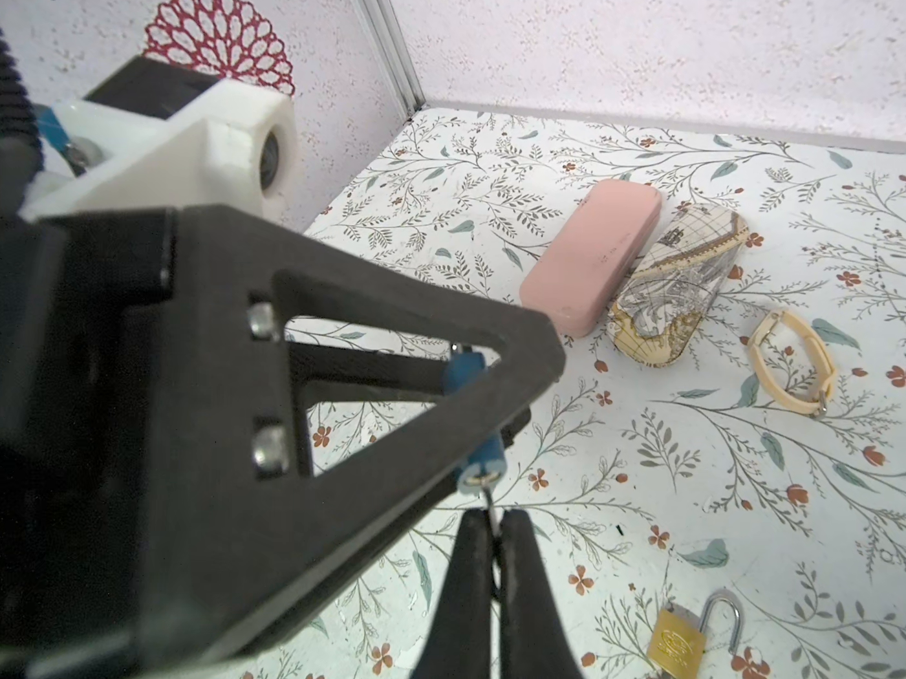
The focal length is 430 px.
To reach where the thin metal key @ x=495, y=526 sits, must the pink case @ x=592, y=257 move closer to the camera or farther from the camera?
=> closer
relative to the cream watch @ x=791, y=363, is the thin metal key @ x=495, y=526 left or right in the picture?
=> left
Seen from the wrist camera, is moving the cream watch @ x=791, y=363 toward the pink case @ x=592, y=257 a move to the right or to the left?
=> left
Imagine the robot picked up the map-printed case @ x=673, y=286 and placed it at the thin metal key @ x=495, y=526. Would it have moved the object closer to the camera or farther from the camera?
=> closer
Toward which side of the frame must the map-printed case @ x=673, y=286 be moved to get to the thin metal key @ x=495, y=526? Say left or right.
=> left
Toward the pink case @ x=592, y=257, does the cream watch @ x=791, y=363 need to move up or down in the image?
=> up
